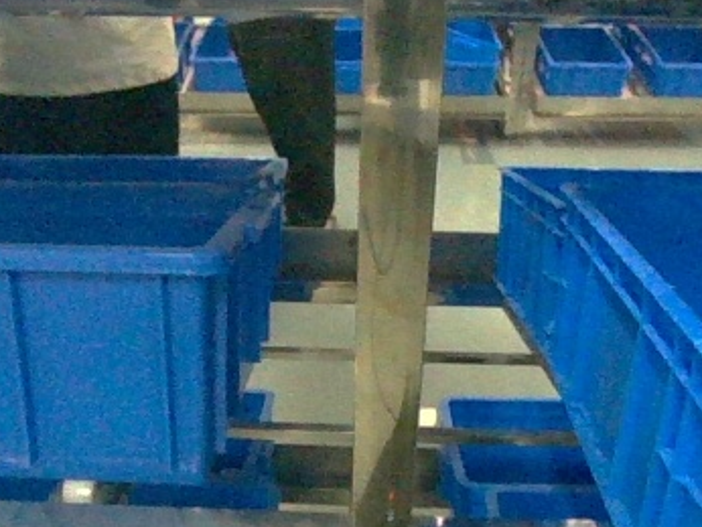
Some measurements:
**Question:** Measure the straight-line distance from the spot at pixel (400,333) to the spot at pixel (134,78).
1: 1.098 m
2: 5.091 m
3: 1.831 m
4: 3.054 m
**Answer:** 1

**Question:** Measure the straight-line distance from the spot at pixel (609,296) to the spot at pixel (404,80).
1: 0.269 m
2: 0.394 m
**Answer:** 1

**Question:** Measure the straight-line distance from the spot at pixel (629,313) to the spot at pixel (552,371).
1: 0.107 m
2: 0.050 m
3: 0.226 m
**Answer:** 3

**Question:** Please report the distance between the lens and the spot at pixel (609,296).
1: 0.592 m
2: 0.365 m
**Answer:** 1

